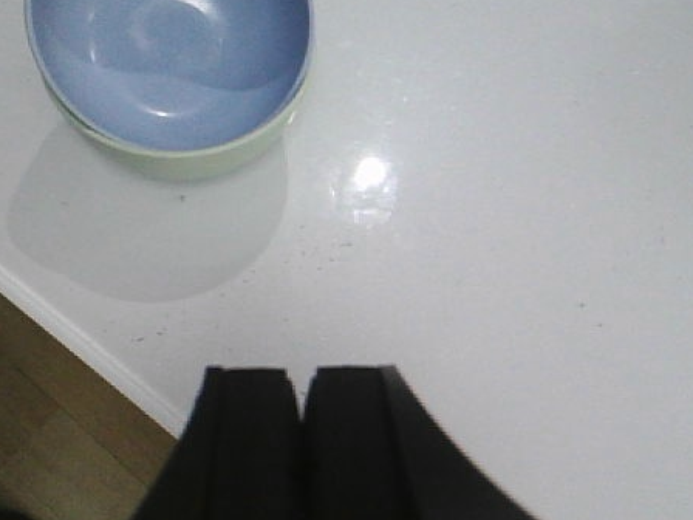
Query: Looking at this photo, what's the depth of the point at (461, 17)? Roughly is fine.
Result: 19 inches
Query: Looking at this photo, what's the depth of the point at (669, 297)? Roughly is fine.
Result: 16 inches
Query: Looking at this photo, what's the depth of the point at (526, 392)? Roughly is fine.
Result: 15 inches
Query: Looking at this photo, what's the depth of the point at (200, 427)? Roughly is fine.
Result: 4 inches
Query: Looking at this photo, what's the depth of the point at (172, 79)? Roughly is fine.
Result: 16 inches
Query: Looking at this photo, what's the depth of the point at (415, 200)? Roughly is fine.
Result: 16 inches
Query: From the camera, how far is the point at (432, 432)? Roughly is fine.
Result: 4 inches
